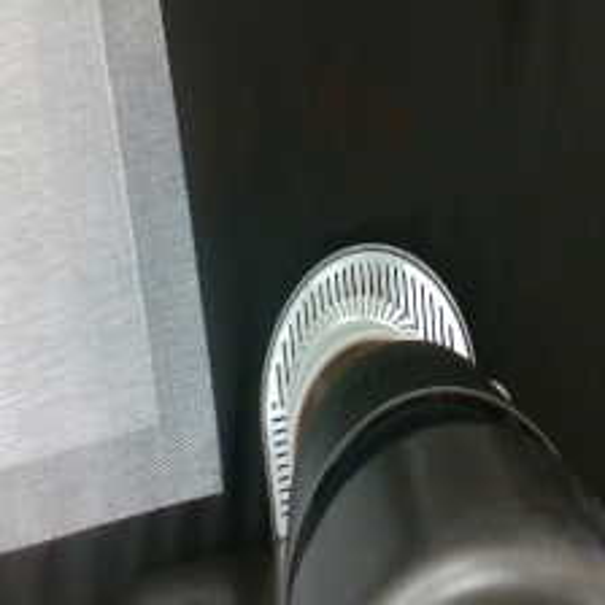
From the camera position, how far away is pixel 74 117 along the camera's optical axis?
464 millimetres

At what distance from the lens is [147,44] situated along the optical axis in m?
0.460

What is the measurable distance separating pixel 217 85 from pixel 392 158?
0.127 metres

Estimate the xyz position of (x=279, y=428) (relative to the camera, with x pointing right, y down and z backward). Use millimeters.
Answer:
(-23, 57, -457)

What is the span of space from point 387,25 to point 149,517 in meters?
0.288

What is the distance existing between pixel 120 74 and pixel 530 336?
1.026 ft

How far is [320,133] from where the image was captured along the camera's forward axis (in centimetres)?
46.4

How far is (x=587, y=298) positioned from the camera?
474 mm

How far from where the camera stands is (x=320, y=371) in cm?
36.6

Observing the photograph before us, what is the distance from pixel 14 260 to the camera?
0.471 meters

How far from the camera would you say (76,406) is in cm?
47.9

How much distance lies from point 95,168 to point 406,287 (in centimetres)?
22.3

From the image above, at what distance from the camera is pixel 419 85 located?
462 millimetres

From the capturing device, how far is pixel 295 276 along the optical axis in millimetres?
471

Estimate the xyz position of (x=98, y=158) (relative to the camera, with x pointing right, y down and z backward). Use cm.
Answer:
(-14.9, -6.8, -46.6)

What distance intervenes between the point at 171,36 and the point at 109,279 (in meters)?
0.121

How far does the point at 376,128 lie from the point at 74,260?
222mm

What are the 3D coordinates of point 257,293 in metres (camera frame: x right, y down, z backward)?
(-0.039, -0.005, -0.472)
